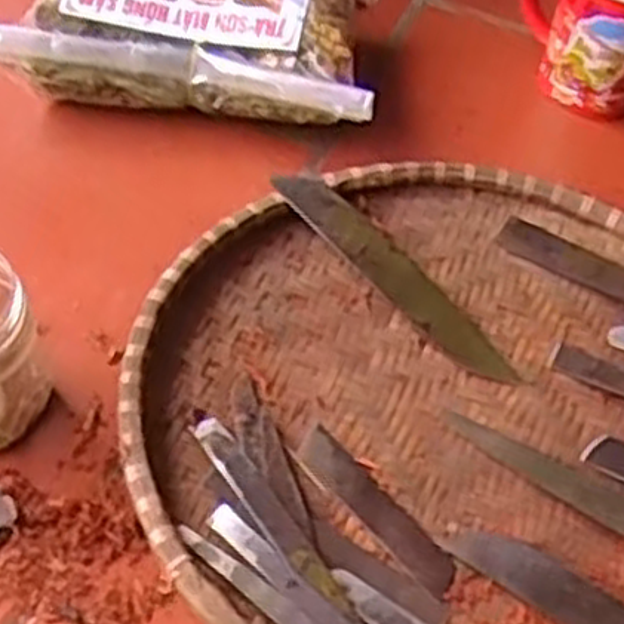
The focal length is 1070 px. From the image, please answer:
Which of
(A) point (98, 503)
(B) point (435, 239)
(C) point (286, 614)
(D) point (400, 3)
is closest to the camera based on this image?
(C) point (286, 614)

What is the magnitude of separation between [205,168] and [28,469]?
0.770 feet

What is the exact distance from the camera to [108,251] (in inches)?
24.24

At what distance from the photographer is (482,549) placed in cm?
50.2

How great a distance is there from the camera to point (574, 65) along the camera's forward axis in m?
0.70

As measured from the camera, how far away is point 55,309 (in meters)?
0.58

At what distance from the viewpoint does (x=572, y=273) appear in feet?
2.02

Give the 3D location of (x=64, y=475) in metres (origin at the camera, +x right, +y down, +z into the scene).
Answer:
(-0.121, 0.080, 0.516)

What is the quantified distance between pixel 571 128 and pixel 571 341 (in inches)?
7.60

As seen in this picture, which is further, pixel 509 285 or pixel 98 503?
pixel 509 285

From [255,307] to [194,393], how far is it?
69 millimetres

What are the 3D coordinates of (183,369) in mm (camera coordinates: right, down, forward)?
(-67, 30, 549)

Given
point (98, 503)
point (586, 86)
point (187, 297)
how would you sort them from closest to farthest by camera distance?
1. point (98, 503)
2. point (187, 297)
3. point (586, 86)

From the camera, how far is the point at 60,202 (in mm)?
638

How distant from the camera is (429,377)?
570 millimetres

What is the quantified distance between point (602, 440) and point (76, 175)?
0.35 metres

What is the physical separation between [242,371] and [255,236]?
0.09 m

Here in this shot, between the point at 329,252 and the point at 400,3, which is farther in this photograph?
the point at 400,3

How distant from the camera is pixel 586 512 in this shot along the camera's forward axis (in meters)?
0.51

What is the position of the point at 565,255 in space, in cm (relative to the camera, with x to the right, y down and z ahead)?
(14.7, -3.2, 62.5)

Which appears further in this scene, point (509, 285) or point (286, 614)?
point (509, 285)

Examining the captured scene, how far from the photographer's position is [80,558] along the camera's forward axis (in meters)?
0.49

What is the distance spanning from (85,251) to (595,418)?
0.30 metres
